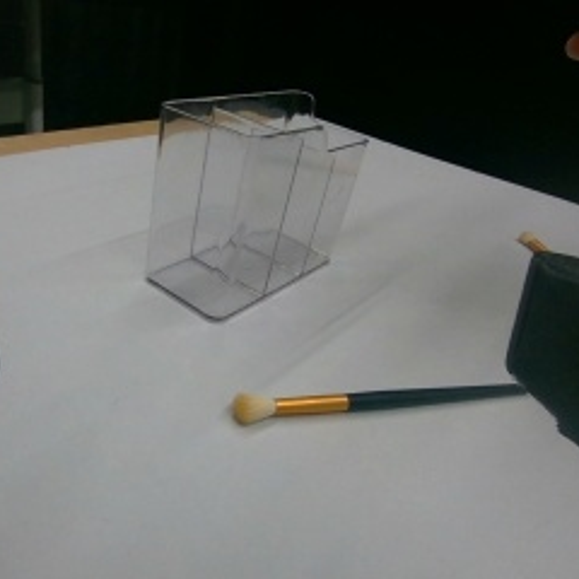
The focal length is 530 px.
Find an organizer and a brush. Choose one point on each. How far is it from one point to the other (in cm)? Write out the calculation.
Organizer: at (249, 199), depth ≈ 25.1 cm
Brush: at (379, 399), depth ≈ 24.2 cm
Offset across the image ≈ 11.1 cm
Depth offset = 25.1 - 24.2 = 0.9 cm
Distance = √(offset across the image² + depth offset²) = √(11.1² + 0.9²) = 11.1 cm
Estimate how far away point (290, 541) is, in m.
0.180
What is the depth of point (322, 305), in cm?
31.7
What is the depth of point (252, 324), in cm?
28.9
